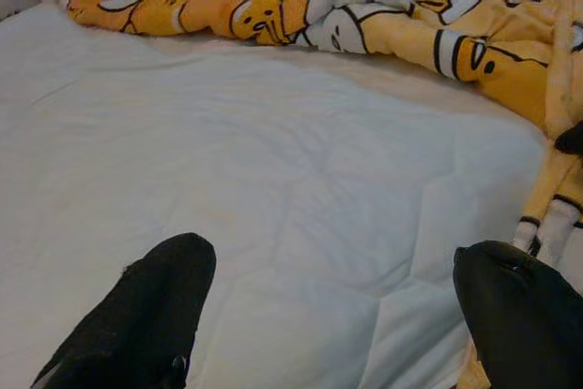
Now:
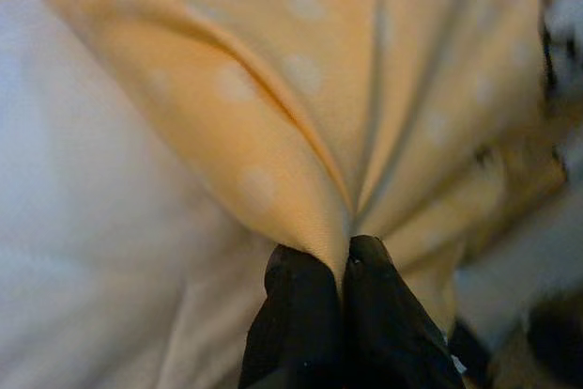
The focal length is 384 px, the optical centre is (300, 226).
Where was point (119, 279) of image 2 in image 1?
out of view
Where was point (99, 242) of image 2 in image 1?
out of view
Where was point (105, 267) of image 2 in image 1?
out of view
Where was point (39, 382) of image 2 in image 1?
out of view
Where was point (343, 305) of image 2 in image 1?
on the gripper
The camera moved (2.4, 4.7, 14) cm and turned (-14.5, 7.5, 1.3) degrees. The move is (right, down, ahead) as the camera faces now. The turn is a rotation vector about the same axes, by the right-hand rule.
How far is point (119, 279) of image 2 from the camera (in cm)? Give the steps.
Same point in image 1: out of view, so can't triangulate
Estimated depth ~ 15.7 cm
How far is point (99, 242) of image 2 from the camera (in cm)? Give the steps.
Same point in image 1: out of view, so can't triangulate
Estimated depth ~ 15.2 cm
